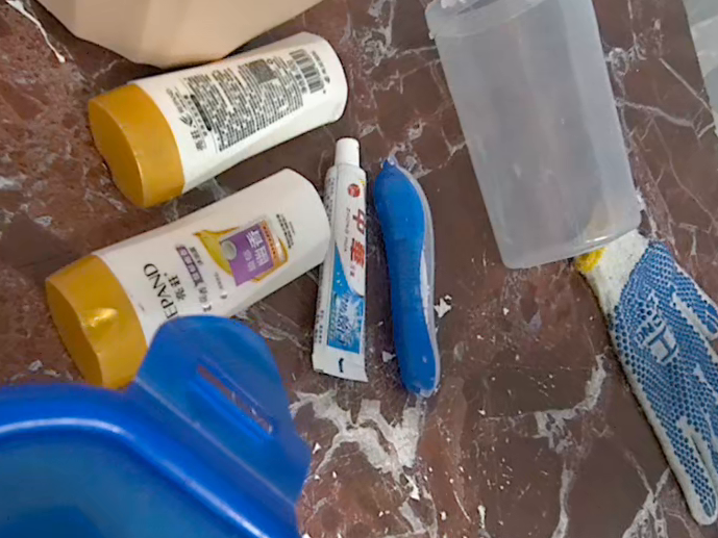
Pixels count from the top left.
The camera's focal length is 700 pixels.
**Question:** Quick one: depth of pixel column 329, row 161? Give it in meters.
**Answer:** Approximately 0.347 metres.

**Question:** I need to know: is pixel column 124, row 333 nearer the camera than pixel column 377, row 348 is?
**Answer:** Yes

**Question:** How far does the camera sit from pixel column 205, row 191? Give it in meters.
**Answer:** Around 0.292 metres.

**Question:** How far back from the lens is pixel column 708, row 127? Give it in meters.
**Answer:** About 0.672 metres.

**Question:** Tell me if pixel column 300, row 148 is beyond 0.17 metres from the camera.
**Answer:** Yes

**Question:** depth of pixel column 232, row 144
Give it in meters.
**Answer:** Pixel column 232, row 144 sits about 0.279 metres away.

